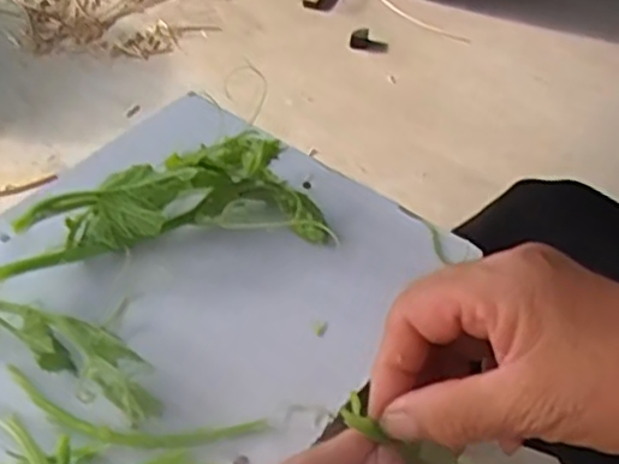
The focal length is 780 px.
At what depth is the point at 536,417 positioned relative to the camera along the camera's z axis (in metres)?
0.260

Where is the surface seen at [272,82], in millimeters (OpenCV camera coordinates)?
(-60, -240, 1247)

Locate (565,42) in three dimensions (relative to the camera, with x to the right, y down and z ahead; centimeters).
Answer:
(43.6, -32.2, 132.7)

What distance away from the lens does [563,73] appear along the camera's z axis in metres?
1.284

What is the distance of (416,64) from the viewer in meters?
1.301

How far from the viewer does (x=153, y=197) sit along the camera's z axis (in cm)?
43.9

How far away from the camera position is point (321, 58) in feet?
4.266

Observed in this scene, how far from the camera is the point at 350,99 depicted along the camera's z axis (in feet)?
4.065

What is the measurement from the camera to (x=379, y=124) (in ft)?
3.950

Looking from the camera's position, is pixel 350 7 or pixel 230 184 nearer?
pixel 230 184

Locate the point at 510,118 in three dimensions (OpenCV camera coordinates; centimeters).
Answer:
(32.3, -18.3, 125.5)

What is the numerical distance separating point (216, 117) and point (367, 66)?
79.7 cm

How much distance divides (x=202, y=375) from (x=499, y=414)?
0.596 feet

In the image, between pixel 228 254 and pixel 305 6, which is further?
pixel 305 6

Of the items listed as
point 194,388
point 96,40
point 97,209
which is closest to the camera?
point 194,388

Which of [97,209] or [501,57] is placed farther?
[501,57]

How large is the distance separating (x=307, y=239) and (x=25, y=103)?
942 mm

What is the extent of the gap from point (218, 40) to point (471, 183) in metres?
0.518

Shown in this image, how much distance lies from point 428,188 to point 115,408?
0.778 meters

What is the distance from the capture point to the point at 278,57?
1291 millimetres

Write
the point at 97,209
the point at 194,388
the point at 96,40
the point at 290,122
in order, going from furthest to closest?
1. the point at 96,40
2. the point at 290,122
3. the point at 97,209
4. the point at 194,388

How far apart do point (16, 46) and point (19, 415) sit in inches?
43.85

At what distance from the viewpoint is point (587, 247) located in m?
0.496
